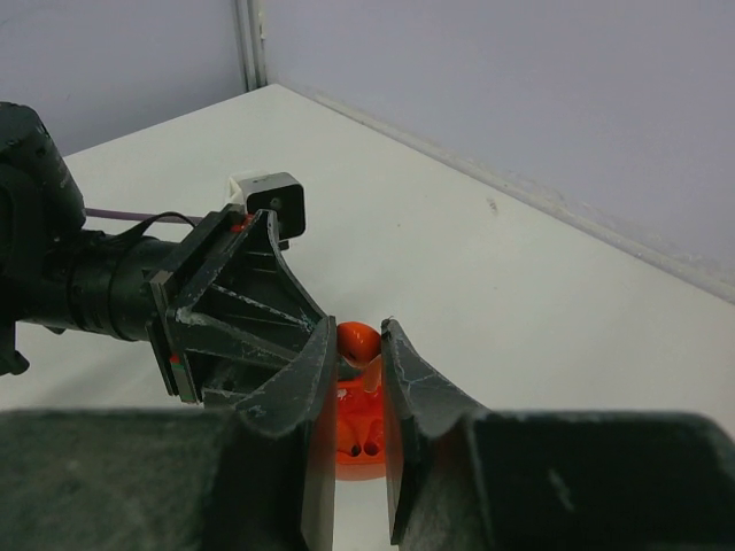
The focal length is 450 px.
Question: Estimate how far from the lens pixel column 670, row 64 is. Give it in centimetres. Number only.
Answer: 38.3

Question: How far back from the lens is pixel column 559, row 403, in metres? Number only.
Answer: 0.359

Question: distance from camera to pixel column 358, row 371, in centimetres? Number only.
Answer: 18.8

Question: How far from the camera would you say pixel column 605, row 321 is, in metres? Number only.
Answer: 0.423

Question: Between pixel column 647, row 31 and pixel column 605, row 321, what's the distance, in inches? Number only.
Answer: 10.1

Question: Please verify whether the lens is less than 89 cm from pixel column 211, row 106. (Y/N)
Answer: Y

